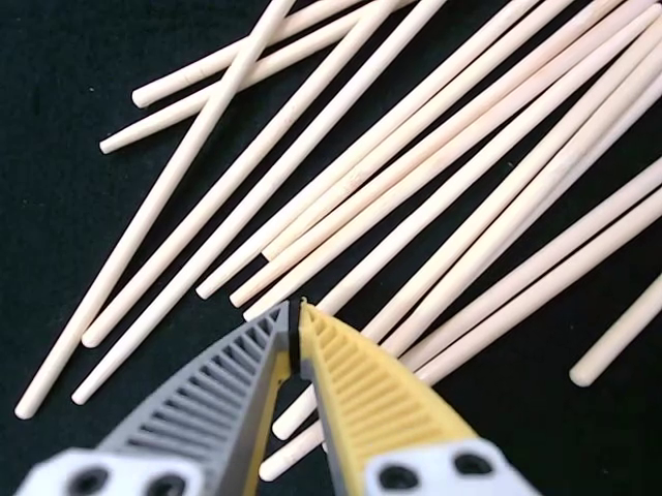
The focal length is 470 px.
### Which of the chopsticks at (414, 175) or the surface at (364, 464) is the shorter distance from the camera?
the surface at (364, 464)

### What is the distance between the camera and the surface at (510, 125)? [centimeters]
13.6 cm

### What's the depth to the surface at (284, 319)? [centimeters]
11.9 cm

### What is the distance between the camera and the surface at (303, 467)? [centimeters]
13.6 cm

### Estimate the distance between the camera and the surface at (435, 145). [centimeters]
13.8 cm

### Please tell me the depth of the surface at (301, 343) as seen from the camera. [centimeters]
11.8 cm

### Compute the norm of the vector from the chopsticks at (414, 175) to the surface at (435, 145). [centimeters]
1.1 cm

